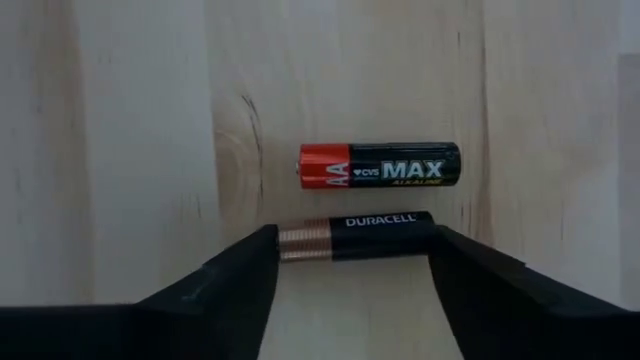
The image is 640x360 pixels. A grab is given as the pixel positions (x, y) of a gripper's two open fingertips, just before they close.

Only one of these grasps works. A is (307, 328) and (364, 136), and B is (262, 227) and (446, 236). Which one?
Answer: B

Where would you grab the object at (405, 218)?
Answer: [[228, 255], [481, 213]]

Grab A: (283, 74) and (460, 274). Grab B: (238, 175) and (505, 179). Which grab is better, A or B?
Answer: B

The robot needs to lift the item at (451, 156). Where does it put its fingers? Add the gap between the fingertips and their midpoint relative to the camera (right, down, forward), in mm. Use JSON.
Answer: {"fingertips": [[258, 148], [488, 180]], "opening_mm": 77, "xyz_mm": [17, -6, 106]}

